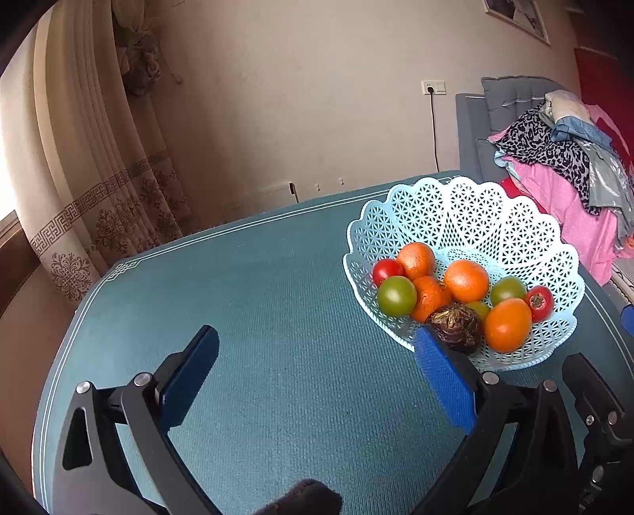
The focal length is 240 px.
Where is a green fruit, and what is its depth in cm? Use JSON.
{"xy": [397, 292], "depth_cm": 15.8}
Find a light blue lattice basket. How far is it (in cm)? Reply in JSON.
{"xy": [463, 218], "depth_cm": 23.9}
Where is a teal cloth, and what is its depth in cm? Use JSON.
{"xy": [307, 390], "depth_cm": 16.5}
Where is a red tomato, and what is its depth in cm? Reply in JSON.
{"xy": [384, 269], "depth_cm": 18.8}
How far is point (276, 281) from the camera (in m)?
0.272
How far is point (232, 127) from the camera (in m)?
1.078
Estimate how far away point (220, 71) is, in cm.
88.9
